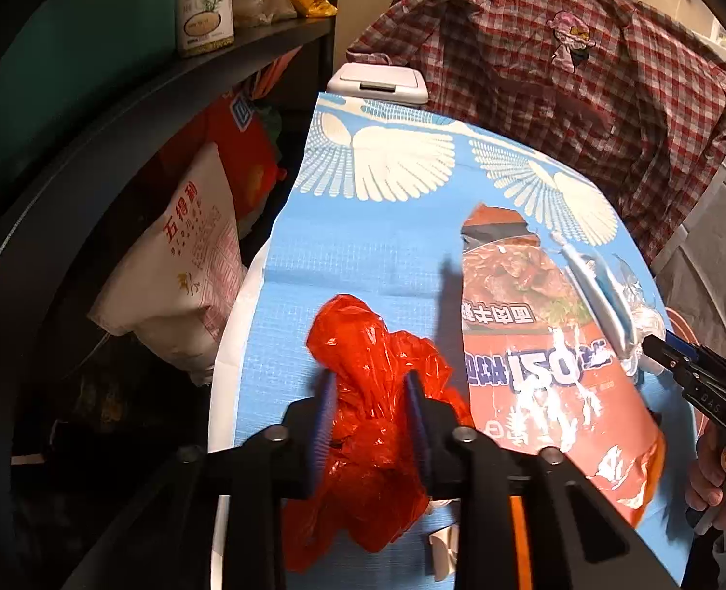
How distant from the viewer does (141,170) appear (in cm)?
25.0

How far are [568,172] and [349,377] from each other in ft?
1.599

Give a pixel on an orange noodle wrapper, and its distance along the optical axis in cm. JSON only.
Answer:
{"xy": [540, 365], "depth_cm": 14.0}

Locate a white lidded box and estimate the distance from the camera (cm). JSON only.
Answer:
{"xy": [376, 80], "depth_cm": 45.9}

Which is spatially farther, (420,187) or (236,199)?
(236,199)

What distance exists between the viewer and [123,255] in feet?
0.628

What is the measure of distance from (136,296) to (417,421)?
24.1cm

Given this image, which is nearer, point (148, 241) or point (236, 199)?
point (148, 241)

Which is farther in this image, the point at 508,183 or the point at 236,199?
the point at 236,199

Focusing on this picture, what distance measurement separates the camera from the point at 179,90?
0.141m

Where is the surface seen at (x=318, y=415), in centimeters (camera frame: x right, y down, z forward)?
(-1.4, 3.8, 8.9)

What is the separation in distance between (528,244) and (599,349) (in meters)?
0.080

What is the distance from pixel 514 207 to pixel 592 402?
251mm

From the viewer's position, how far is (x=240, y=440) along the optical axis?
14.8 cm

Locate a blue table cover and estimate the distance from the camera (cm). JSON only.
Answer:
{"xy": [371, 249], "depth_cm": 23.0}

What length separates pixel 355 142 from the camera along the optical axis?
0.320m

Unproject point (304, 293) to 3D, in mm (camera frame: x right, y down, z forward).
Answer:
(-41, -1, 206)

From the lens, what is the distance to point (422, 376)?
0.127 metres

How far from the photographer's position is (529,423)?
5.01 inches

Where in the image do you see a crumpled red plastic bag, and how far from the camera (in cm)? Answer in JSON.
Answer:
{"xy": [371, 375], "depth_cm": 11.7}

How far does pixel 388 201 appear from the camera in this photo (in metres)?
0.276
